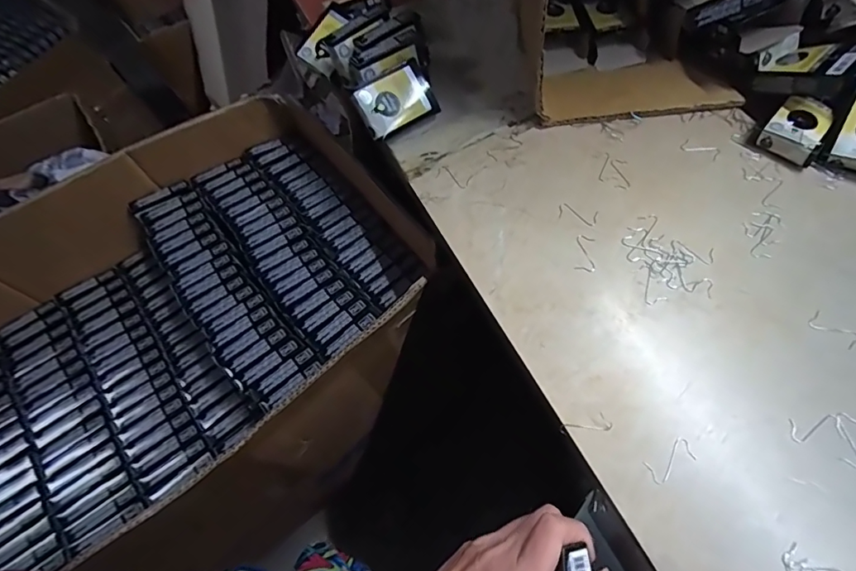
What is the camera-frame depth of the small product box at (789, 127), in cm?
43.7
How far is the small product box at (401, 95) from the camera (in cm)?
45.5
